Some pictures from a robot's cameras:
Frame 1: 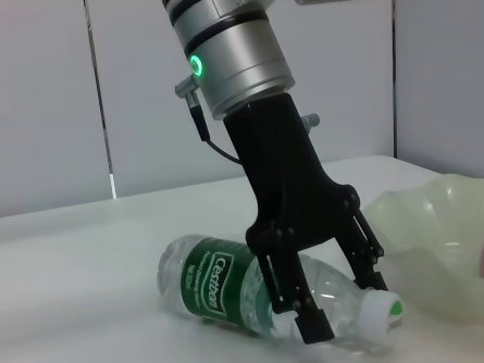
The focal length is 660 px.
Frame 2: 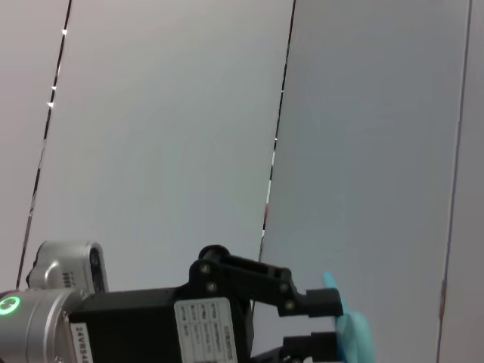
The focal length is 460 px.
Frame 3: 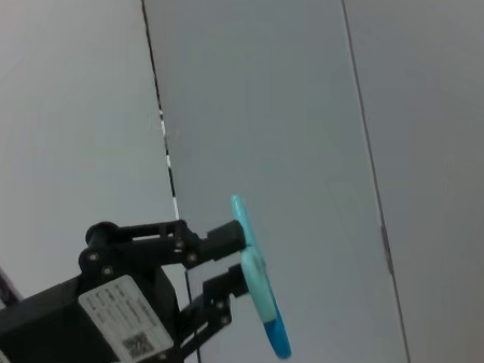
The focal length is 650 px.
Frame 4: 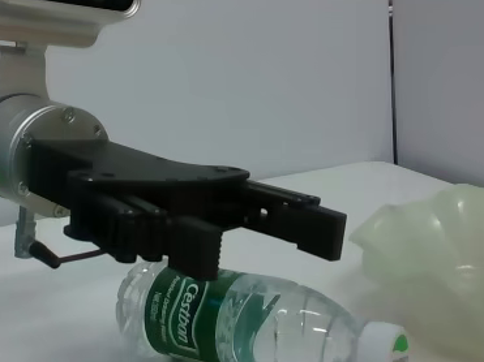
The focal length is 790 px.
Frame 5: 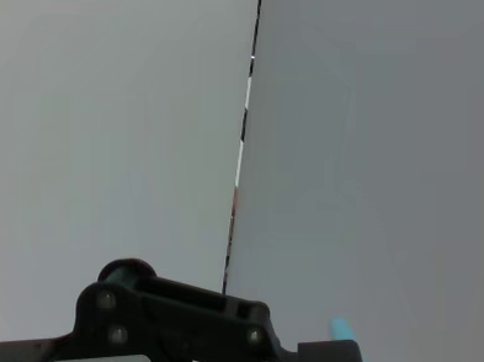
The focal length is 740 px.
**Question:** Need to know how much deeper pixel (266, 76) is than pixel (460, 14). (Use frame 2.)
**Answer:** Pixel (266, 76) is farther by 31.0cm.

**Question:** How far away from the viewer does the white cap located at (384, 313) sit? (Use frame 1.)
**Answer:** I'd estimate 40.2cm.

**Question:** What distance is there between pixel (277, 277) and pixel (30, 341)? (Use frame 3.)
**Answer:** Looks like 48.0cm.

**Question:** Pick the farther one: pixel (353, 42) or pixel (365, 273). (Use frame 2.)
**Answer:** Pixel (353, 42) is the farther one.

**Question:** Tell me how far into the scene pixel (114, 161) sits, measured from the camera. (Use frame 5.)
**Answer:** Its depth is about 78.2cm.

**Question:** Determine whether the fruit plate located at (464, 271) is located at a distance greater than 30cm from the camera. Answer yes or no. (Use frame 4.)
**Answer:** yes

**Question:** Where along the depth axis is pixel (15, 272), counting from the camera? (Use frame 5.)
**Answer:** The depth is 73.8cm.

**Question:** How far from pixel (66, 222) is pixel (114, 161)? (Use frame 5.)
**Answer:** Best guess: 8.0cm.

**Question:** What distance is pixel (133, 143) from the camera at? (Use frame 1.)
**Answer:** Somewhere near 85.4cm.

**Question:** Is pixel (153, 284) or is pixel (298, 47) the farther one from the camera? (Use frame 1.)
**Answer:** Pixel (298, 47) is further away.

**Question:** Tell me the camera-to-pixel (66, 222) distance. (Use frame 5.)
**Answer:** The depth is 76.0cm.

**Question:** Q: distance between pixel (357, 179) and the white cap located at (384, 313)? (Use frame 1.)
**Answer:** ~44.6cm

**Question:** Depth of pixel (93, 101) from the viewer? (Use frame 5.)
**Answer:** 76.6cm.

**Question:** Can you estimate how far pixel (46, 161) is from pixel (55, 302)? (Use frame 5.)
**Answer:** ~14.4cm

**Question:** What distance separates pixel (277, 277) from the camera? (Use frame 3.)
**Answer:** The depth is 78.2cm.

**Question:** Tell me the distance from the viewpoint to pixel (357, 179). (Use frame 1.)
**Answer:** 83.6cm or so.

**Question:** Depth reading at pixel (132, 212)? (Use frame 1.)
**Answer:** Approximately 78.2cm.

